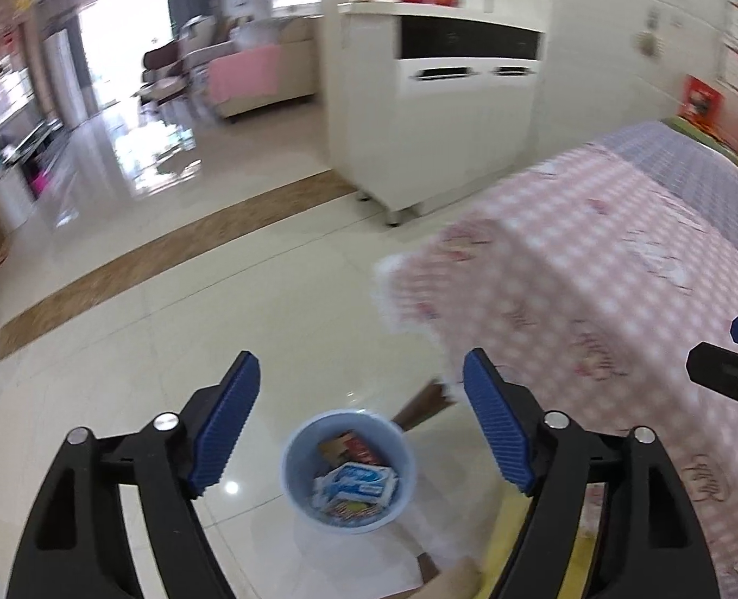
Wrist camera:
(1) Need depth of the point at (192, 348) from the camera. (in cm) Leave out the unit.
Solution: 97.1
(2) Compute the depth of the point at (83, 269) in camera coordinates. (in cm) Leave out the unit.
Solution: 119.1
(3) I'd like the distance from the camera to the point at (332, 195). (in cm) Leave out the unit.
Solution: 151.4
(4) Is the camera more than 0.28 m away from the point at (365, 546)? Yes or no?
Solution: yes
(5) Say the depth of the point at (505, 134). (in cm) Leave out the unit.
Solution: 134.0
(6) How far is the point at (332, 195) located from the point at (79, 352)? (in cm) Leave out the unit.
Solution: 132.3
